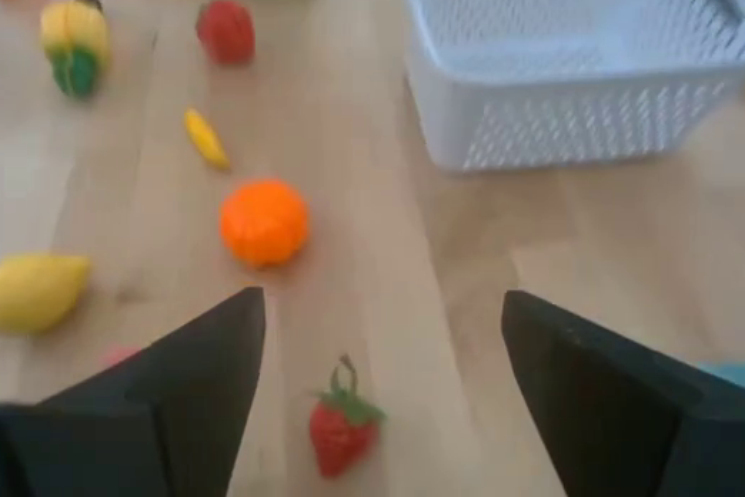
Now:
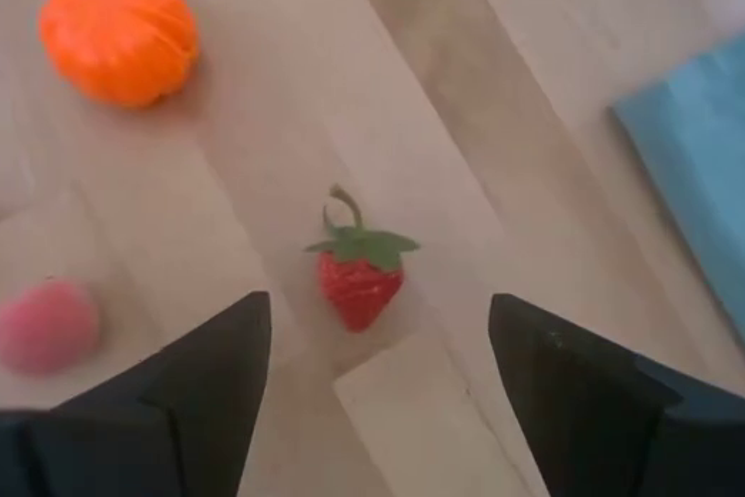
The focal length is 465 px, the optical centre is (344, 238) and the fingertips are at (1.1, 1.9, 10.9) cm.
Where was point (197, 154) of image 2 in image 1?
[274, 307]
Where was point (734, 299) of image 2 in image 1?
out of view
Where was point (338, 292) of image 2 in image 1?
[319, 436]
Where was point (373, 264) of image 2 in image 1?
[346, 416]
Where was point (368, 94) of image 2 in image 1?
[403, 305]
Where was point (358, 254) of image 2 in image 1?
[339, 406]
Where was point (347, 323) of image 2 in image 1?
[321, 468]
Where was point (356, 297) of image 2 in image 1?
[328, 443]
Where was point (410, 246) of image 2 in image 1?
[379, 415]
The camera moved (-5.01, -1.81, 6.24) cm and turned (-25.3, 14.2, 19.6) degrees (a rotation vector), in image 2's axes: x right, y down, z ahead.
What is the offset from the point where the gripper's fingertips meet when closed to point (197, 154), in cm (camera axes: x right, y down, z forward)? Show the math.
Match in image 1: (274, 307)
Lens distortion: small
With the camera's turn undone = (274, 307) rotated by (25.3, -14.2, -19.6) degrees = (140, 141)
Disparity in x = 140 - 197 = -57 px
Pixels from centre = 140 - 344 = -204 px
Depth = (focal length * move right - pixels from centre * move ahead) / disparity = (465 * (-5.01) - (-204) * 6.24) / (-57) = (-2329.65 - (-1272.96)) / (-57) = -1056.69 / (-57) = 18.5 cm
Right of the camera = (x - centre x) * depth / focal length = (197 - 344) * 18.5 / 465 = -5.8 cm
Down from the camera = (y - centre y) * depth / focal length = (154 - 238) * 18.5 / 465 = -3.3 cm
From the fingertips = (right, down, depth) - fingertips = (-5.8, -3.3, 18.5) - (1.1, 1.9, 10.9) = (-6.9, -5.2, 7.6) cm
If I closed now, would that point be between the fingertips? no
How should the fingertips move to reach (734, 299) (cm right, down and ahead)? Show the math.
Match in image 1: out of view, so can't triangulate
Depth: about 19.4 cm
Right of the camera: about 16.5 cm
Down from the camera: about 2.6 cm
From the fingertips = (right, down, depth) - fingertips = (16.5, 2.6, 19.4) - (1.1, 1.9, 10.9) = (15.4, 0.7, 8.5) cm
If I closed now, would that point be between the fingertips? no
